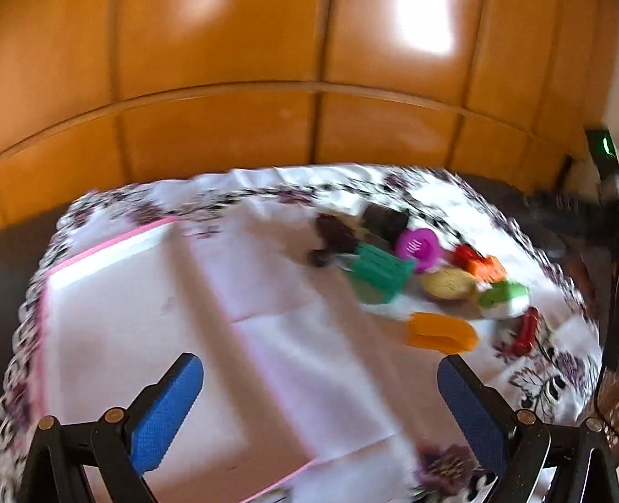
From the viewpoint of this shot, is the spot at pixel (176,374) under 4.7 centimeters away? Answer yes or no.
no
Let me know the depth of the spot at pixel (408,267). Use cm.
27.3 centimeters
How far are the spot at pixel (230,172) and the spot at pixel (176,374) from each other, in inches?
17.2 inches
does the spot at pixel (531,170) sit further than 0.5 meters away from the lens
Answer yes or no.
yes
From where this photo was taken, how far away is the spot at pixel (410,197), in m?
0.461 meters
